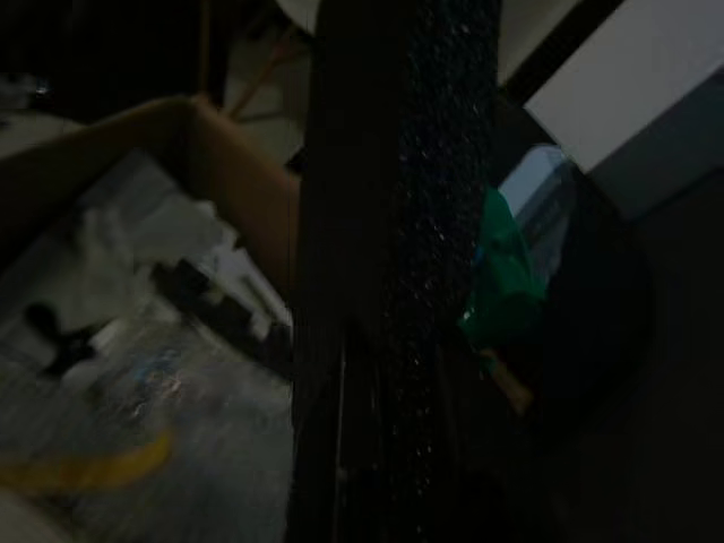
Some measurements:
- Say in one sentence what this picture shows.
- It is a dark, blurry close view of an open cardboard box of mixed items on one side and a green object in a dark area on the other, with a dark, speckled shape between them.
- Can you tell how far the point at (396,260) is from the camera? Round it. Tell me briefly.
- It's 8 cm away.
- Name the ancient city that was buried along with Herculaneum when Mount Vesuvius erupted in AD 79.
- Pompeii
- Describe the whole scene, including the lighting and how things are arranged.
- The scene is dim and blurry, with a dark, speckled vertical shape running down the middle. To the left is an open cardboard box holding a jumble of pale, clear and black items, with a curved yellow thing near the bottom. To the right, a green object sits against a dark area, below a pale, straight-edged shape in the upper corner.
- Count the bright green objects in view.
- There is one bright green object.
